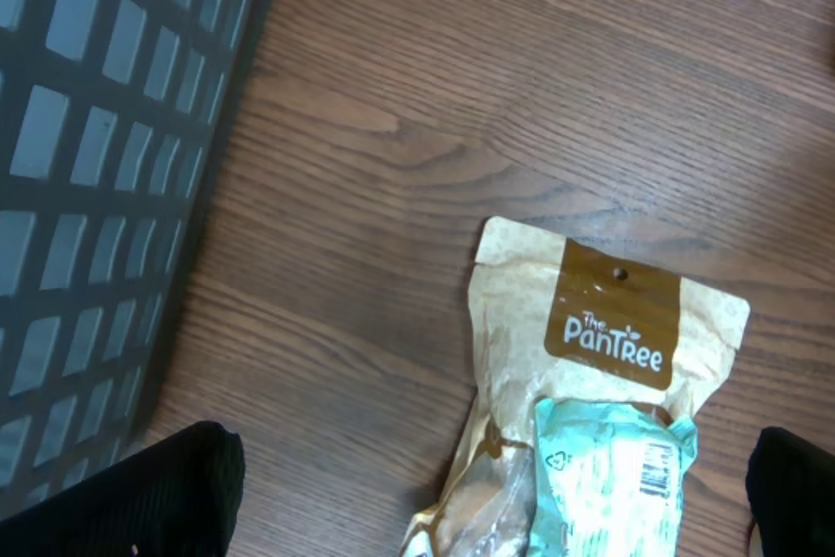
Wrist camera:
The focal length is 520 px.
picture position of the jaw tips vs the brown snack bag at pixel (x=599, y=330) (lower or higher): Lower.
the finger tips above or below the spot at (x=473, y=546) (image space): Above.
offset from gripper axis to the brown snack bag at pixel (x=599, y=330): 5.7 centimeters right, 6.8 centimeters down.
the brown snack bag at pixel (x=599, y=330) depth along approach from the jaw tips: 14.8 centimeters.
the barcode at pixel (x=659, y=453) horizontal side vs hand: Right.
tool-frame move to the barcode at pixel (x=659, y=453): 8.1 centimeters right, 10.8 centimeters down, 10.6 centimeters forward.
